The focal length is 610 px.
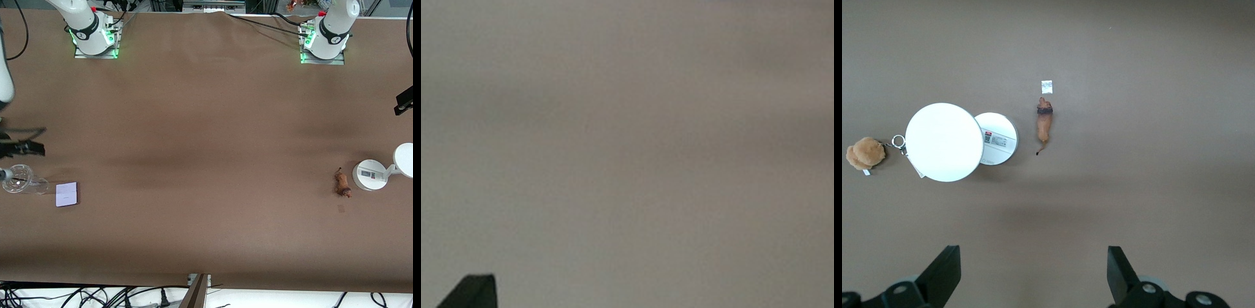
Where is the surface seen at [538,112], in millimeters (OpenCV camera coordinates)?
(-64, -32, 469)

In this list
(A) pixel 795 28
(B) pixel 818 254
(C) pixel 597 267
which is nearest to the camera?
(A) pixel 795 28

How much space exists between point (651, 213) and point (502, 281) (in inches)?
5.50

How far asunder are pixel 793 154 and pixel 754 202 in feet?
0.17

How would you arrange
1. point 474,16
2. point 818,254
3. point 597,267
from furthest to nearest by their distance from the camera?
point 597,267 → point 818,254 → point 474,16

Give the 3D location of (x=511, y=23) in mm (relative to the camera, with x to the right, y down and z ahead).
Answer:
(-81, -94, 444)

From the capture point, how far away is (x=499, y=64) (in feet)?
1.50

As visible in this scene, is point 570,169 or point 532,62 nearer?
point 532,62

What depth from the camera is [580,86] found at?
455 millimetres

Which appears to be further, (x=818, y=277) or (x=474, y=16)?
(x=818, y=277)

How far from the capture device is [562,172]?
487 mm

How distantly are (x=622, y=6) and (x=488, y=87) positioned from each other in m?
0.12

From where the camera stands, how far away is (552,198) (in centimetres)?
49.7

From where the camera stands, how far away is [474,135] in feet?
1.59

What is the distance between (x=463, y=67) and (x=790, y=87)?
239mm

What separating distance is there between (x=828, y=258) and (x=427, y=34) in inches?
13.63

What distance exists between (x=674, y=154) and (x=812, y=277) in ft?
0.50

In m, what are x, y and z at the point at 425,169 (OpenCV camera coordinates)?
(-0.153, 0.010, 0.504)

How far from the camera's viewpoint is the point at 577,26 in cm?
43.7

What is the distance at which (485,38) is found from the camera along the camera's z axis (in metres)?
0.45

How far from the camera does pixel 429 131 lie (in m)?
0.49

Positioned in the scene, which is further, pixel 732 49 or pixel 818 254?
pixel 818 254

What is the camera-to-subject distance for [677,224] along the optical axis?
48.9cm
